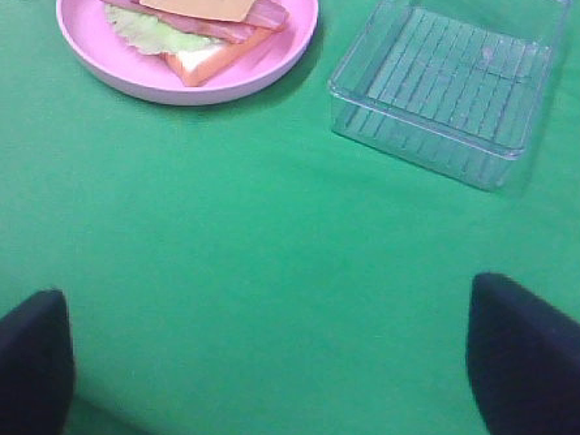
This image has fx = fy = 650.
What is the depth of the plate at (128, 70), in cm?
50.2
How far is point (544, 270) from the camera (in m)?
0.40
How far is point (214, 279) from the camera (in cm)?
39.0
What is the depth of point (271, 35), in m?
0.52
